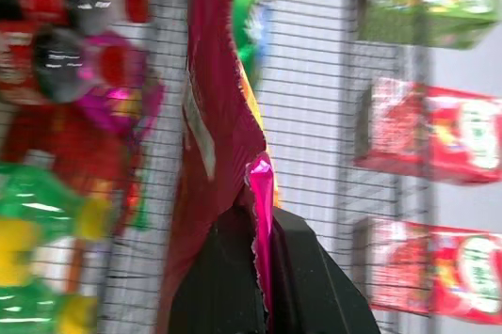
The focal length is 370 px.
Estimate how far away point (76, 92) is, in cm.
29.0
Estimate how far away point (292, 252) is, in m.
0.069
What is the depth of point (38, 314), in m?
0.233
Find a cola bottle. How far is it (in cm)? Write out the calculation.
Location: (20, 61)
Endpoints: (3, 21), (3, 99)
Apparent span = 99 - 21 = 78 px
True span ≈ 5.5 cm
Depth = focal length · true span / apparent span = 370 · 5.5 / 78 = 26.1 cm
